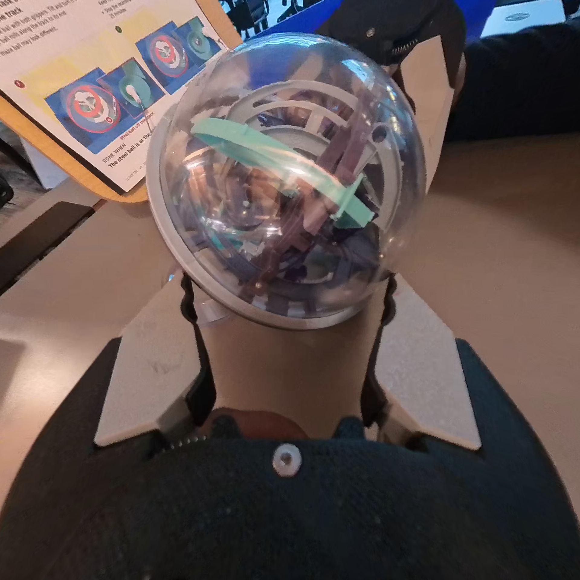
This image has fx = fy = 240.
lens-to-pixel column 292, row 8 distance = 3.30 m.
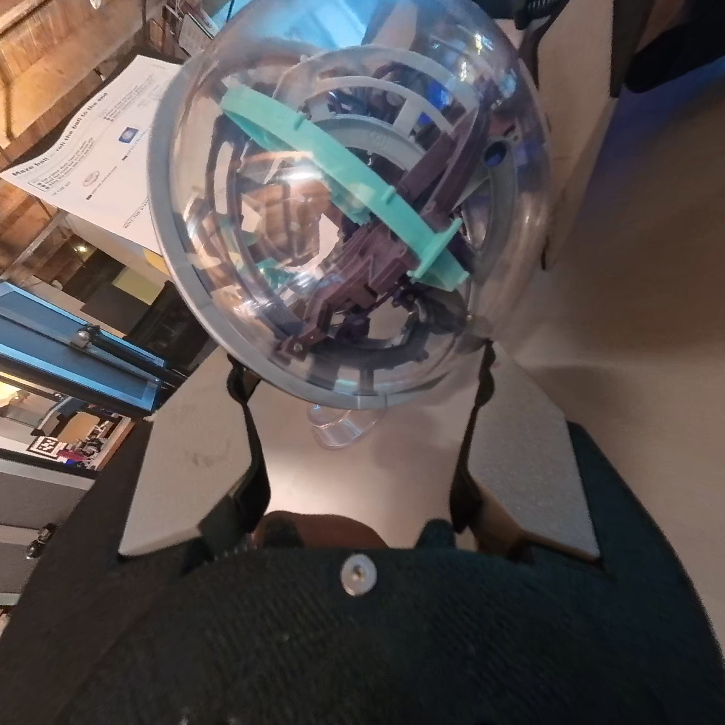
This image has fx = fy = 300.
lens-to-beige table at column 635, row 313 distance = 0.16 m.
